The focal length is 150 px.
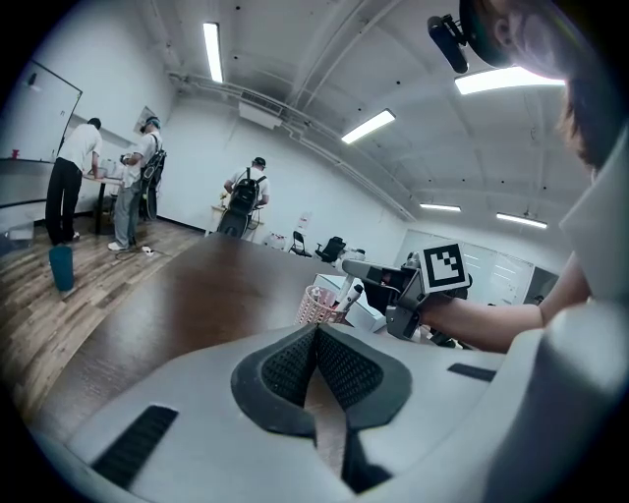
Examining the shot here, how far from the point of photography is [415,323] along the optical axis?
0.189m

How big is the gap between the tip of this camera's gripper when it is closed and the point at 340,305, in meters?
0.131

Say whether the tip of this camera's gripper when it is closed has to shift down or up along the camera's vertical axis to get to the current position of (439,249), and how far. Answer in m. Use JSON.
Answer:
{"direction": "up", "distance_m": 0.056}

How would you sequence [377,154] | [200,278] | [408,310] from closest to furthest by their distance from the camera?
[408,310] < [200,278] < [377,154]

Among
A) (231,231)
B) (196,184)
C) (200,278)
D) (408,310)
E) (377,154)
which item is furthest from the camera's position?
(377,154)

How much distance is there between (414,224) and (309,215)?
165.68 inches

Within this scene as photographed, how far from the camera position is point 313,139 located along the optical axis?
3.129m

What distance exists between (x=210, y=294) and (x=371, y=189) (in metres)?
4.570

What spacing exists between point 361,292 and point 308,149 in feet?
13.338

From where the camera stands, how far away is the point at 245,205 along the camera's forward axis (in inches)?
64.46

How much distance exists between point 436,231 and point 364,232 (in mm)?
2636

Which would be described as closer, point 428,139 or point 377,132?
point 428,139

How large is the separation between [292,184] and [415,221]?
4.654 meters

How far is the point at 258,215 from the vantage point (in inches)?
121.02

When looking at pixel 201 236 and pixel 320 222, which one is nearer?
pixel 201 236

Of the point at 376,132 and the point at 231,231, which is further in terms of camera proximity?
the point at 376,132

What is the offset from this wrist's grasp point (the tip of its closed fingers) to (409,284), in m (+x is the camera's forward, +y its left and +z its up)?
(0.063, -0.116, 0.010)

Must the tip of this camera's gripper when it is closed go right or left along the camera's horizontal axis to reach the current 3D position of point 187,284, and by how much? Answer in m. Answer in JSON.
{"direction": "left", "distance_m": 0.297}

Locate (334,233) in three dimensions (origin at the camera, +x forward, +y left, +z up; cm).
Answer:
(415.6, -56.0, 50.5)

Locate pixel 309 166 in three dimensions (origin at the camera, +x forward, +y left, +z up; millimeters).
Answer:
(3444, 146, 2140)

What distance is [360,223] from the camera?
4415 millimetres

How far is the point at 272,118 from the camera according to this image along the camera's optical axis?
7.760 feet

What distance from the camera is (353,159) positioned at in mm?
3710

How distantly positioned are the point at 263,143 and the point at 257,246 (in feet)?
10.962

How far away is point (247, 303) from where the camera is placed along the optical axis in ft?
1.029

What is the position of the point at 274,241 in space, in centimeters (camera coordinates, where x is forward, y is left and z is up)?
(335.5, 92.9, 23.0)

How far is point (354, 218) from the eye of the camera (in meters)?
4.288
